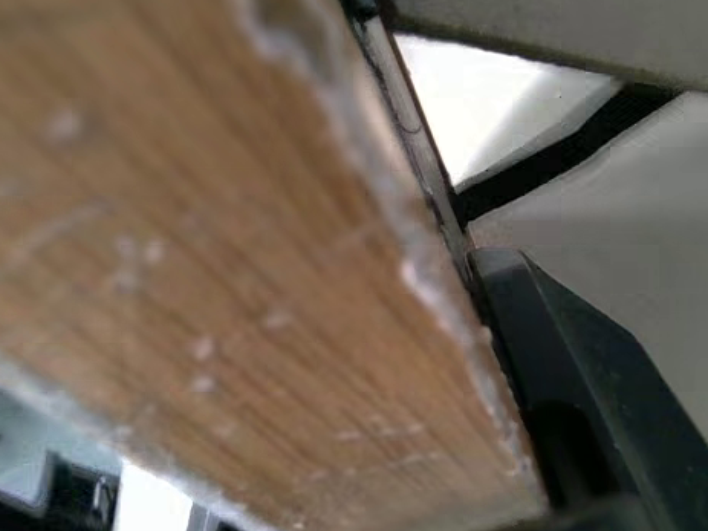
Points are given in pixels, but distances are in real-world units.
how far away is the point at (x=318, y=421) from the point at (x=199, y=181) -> 3.0 cm.
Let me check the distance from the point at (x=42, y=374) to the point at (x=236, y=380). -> 1.9 cm.
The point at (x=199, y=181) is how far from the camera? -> 5.1 cm.
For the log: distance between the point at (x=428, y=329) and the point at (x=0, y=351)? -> 4.2 cm.
